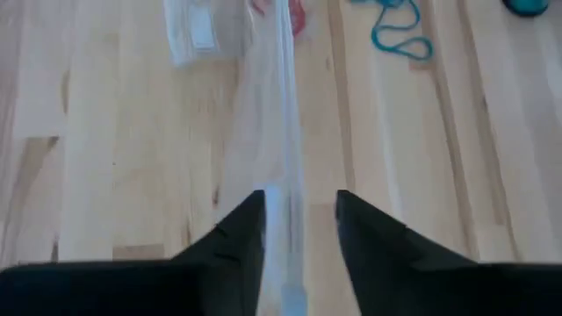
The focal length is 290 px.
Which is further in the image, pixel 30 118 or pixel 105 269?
pixel 30 118

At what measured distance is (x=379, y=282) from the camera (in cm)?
7.3

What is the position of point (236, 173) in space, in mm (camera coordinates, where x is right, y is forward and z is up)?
(-42, 274, -16)

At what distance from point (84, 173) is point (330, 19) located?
0.294 meters

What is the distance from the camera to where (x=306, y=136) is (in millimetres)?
289

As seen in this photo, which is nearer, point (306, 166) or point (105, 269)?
point (105, 269)

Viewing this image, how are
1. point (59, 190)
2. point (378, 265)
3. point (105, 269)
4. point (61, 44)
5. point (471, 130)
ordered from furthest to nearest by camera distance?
point (471, 130) → point (61, 44) → point (59, 190) → point (378, 265) → point (105, 269)

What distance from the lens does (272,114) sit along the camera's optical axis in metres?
0.287

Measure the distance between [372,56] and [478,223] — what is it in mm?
208

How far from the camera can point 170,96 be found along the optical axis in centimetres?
28.1

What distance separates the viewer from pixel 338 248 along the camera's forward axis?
0.892 ft

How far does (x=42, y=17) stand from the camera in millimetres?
280

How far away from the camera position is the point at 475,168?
0.304 metres

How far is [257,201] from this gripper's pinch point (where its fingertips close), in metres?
0.025

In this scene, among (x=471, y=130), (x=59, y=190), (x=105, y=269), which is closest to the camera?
(x=105, y=269)

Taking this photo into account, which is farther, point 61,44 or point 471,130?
point 471,130

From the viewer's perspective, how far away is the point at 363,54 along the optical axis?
31.4 cm

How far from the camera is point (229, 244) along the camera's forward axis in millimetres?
65

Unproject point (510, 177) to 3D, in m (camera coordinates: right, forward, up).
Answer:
(0.250, 0.306, -0.023)

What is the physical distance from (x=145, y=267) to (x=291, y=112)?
0.863 ft

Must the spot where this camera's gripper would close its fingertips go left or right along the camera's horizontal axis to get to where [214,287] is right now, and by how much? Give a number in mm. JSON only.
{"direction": "left", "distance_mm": 20}

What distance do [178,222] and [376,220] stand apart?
22.0cm

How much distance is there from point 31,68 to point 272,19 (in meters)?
0.241

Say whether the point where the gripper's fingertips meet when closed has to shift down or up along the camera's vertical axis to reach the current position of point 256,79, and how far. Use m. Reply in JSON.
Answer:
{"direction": "up", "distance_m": 0.098}

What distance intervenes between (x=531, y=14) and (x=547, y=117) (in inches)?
5.14

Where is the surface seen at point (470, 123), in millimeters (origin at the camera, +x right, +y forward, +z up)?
(210, 313, 37)

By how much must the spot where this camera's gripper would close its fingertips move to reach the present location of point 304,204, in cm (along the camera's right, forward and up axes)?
(1.2, 16.6, -2.7)
